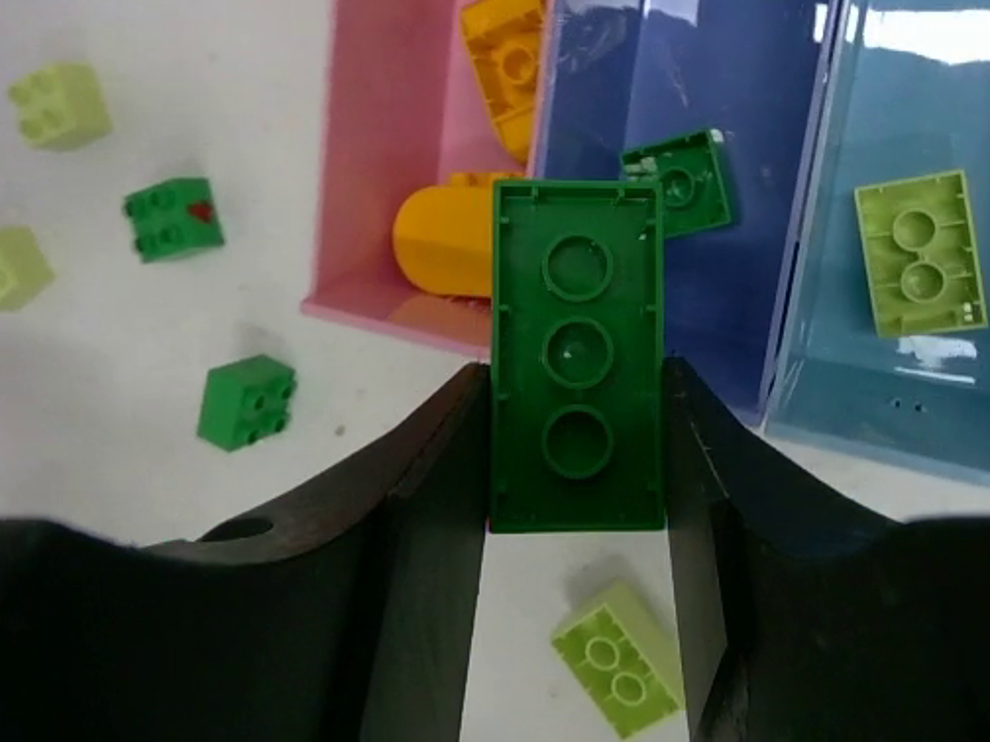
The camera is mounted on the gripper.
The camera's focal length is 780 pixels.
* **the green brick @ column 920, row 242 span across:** 3.1 cm
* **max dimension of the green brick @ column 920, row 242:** 4.7 cm
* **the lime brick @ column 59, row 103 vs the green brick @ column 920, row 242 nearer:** the green brick
